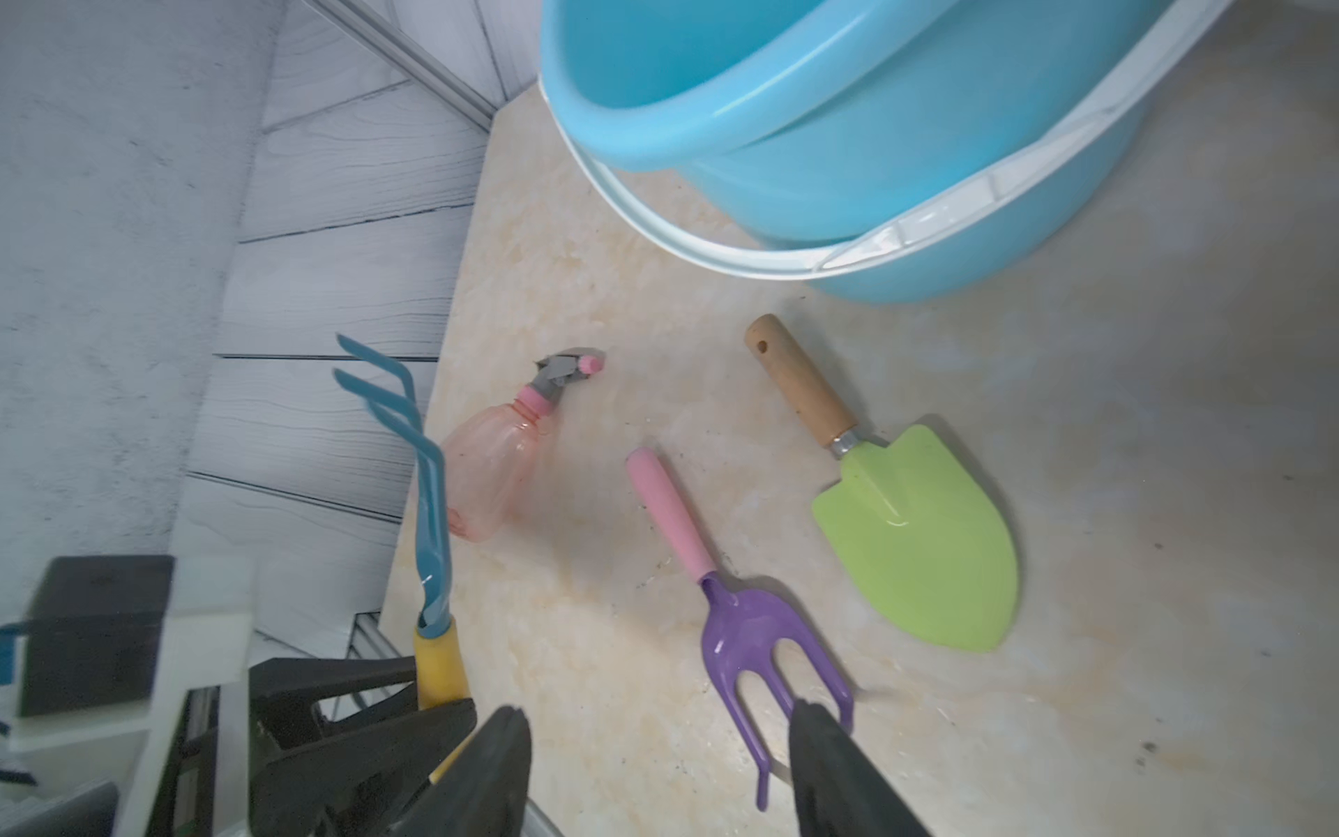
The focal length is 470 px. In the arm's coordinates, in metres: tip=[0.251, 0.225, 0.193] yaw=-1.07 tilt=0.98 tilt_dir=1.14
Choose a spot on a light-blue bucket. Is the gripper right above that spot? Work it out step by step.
Light-blue bucket: at (834, 114)
Spot straight below the gripper: (911, 640)
Gap right in the picture ≈ 0.039 m, after correcting for the viewing angle (in raw pixels, the point is left of the landing spot)
Gap up in the picture ≈ 0.130 m
Picture right, in the arm's axes = (cos(yaw), sin(yaw)) = (cos(-1.07), sin(-1.07)) = (0.480, -0.877)
Picture up, in the arm's axes = (-sin(yaw), cos(yaw)) = (0.877, 0.480)
Move = gap right × picture right + gap up × picture up = 0.039 × (0.480, -0.877) + 0.130 × (0.877, 0.480) = (0.133, 0.028) m
Target = tip + move = (0.251, 0.225) + (0.133, 0.028) = (0.384, 0.253) m
Distance to move = √(0.133² + 0.028²) = 0.136 m
Lined up (within 0.02 m)? 0.136 ≥ 0.02, so no
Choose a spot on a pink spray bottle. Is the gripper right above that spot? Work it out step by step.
Pink spray bottle: at (490, 451)
Spot straight below the gripper: (911, 640)
Gap right in the picture ≈ -0.302 m
Gap up in the picture ≈ 0.123 m
Picture right, in the arm's axes = (cos(yaw), sin(yaw)) = (cos(-1.07), sin(-1.07)) = (0.480, -0.877)
Picture up, in the arm's axes = (-sin(yaw), cos(yaw)) = (0.877, 0.480)
Move = gap right × picture right + gap up × picture up = -0.302 × (0.480, -0.877) + 0.123 × (0.877, 0.480) = (-0.037, 0.324) m
Target = tip + move = (0.251, 0.225) + (-0.037, 0.324) = (0.214, 0.549) m
Distance to move = √((-0.037)² + 0.324²) = 0.326 m
Lined up (within 0.02 m)? 0.326 ≥ 0.02, so no
